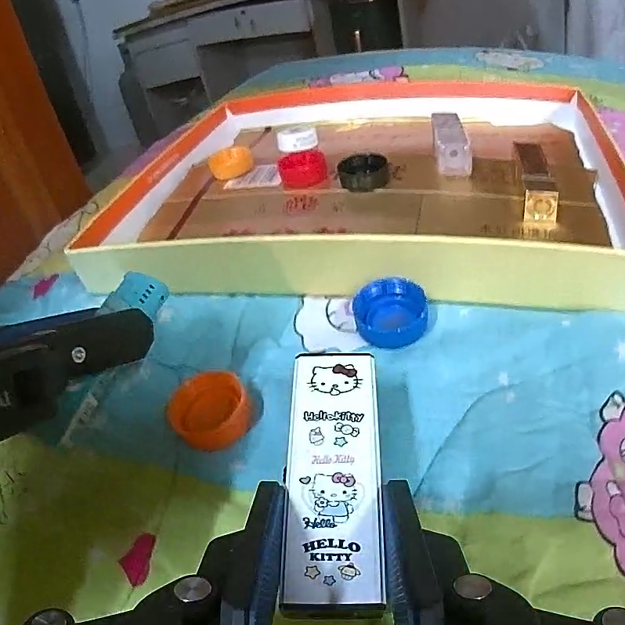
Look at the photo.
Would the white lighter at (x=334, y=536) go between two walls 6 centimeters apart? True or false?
True
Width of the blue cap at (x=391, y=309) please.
3.0 centimeters
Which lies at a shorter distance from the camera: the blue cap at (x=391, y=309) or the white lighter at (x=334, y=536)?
The white lighter
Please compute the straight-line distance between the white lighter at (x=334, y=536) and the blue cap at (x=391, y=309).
10.7 centimeters
